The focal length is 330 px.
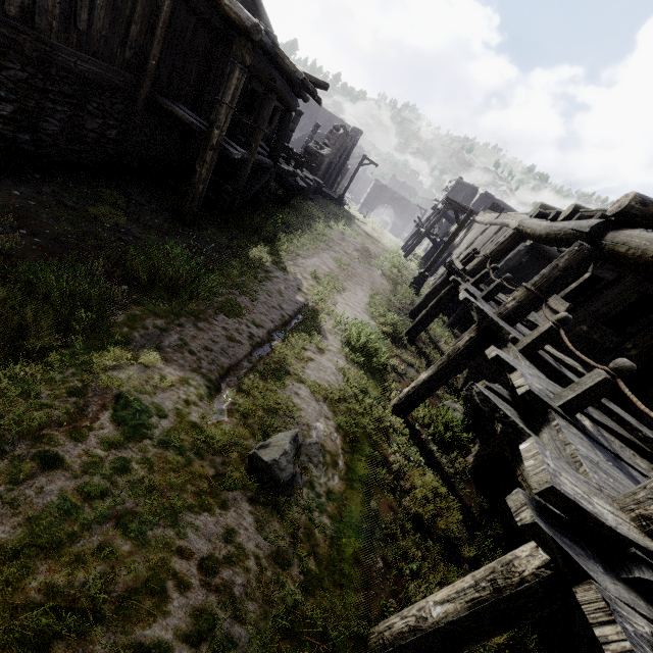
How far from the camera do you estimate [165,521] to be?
313 centimetres

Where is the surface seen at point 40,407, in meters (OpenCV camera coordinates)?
(-2.91, 0.82, 3.32)

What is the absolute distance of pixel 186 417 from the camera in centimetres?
415

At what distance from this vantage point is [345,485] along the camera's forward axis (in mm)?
4695

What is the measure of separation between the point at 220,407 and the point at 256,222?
8.78m

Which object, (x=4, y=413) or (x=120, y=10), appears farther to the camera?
(x=120, y=10)

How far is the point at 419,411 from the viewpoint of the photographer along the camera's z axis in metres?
7.86

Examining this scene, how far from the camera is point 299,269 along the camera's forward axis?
10.5m

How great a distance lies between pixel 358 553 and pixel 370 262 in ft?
47.2

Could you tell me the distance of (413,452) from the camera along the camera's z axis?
6.50 m

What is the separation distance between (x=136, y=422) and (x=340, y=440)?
9.81 ft

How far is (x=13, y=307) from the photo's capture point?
4.23 meters

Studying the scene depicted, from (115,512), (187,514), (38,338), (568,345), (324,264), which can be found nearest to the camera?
(115,512)

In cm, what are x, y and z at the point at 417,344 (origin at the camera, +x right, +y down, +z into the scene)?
(328, 64, 1173)

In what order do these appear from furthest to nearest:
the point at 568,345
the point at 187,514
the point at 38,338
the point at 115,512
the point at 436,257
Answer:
the point at 436,257 > the point at 568,345 > the point at 38,338 > the point at 187,514 > the point at 115,512

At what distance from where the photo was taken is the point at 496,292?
7270 mm

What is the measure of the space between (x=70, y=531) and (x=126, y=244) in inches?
225

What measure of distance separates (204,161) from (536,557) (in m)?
9.88

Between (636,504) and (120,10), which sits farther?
(120,10)

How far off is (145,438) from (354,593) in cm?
289

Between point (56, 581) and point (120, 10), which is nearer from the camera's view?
point (56, 581)

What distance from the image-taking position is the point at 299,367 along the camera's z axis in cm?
632

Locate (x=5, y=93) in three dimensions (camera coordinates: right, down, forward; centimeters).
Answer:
(-566, -411, 576)
